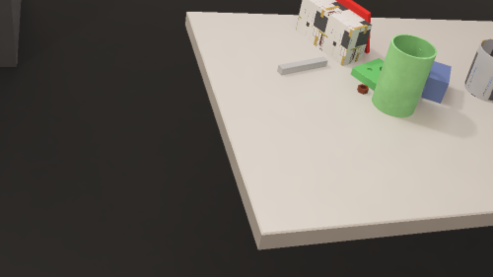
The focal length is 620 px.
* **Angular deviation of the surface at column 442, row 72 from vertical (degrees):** 90
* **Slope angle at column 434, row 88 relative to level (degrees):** 90
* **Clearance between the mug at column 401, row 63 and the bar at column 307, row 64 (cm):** 9.8
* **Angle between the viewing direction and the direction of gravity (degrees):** 51
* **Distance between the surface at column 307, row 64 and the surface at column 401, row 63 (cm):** 17.1
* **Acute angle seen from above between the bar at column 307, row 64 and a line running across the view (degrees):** 30
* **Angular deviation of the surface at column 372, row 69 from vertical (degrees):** 89
